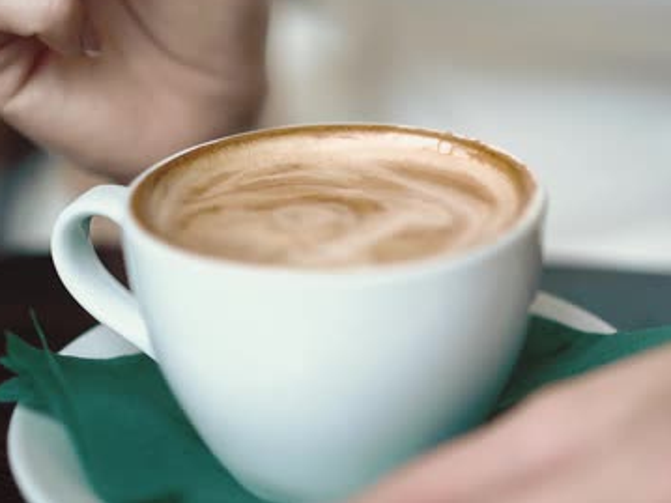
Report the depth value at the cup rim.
12.8 inches
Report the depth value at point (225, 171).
15.3 inches
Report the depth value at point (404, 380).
13.3 inches
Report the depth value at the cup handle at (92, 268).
15.3 inches
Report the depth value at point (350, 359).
13.0 inches
